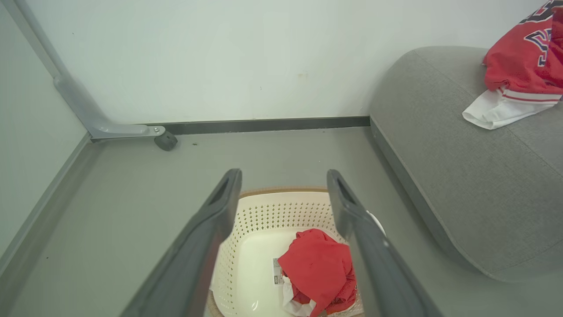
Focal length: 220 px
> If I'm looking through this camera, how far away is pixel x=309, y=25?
Roughly 55.7cm from the viewpoint.
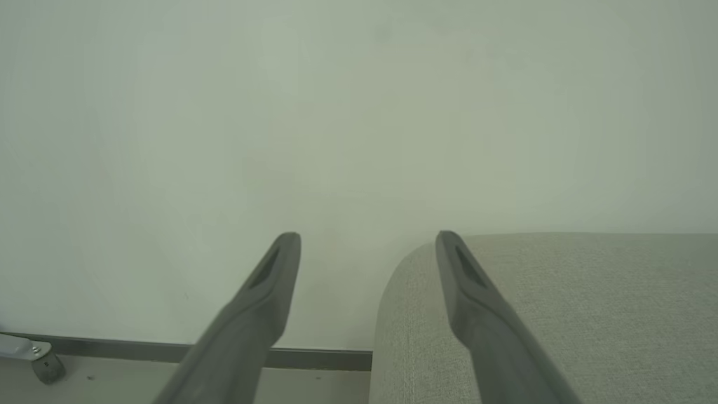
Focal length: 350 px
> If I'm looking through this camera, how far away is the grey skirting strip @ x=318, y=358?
Roughly 65.3cm from the viewpoint.
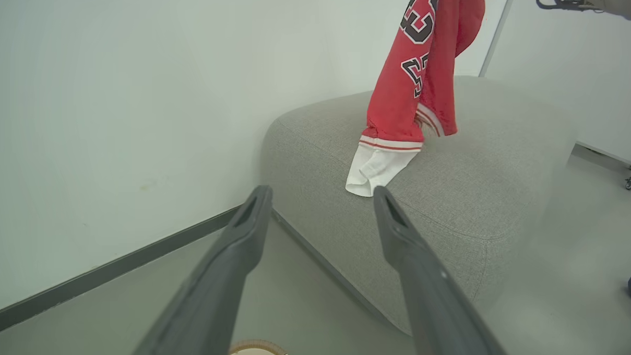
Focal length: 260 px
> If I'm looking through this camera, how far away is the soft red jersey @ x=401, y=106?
Roughly 38.6cm from the viewpoint.
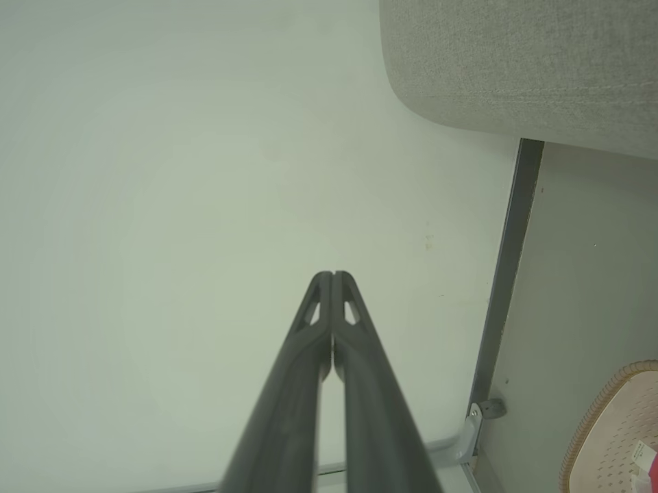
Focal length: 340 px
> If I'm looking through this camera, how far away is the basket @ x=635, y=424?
Roughly 37.6cm from the viewpoint.
